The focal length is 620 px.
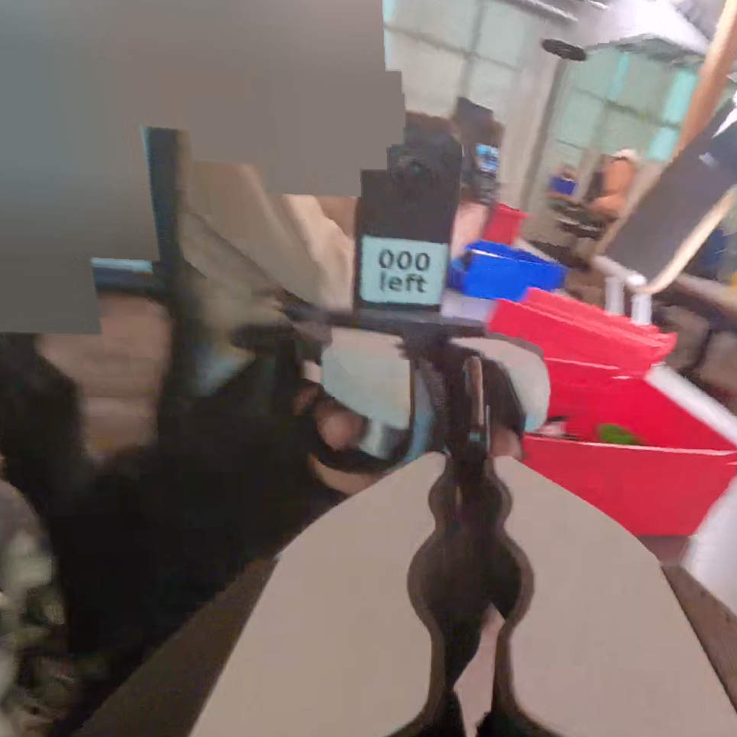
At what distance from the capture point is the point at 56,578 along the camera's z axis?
1.163 feet

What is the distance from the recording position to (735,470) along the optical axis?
52.3 cm

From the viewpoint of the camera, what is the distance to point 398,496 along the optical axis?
0.361 ft

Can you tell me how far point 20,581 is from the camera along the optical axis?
292 millimetres

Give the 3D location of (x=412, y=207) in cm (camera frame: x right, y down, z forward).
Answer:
(2.2, -6.7, 29.5)

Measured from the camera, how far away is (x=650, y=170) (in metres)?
4.21

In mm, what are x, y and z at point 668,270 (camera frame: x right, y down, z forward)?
(582, -182, 1181)

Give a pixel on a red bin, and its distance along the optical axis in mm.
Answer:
[619, 467], 489 mm

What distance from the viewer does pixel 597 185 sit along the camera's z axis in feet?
14.48

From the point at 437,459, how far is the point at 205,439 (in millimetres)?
291

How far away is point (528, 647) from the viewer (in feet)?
0.24

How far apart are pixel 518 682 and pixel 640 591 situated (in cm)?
2.6

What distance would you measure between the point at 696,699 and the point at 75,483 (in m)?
0.39

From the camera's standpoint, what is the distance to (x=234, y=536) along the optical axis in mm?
367
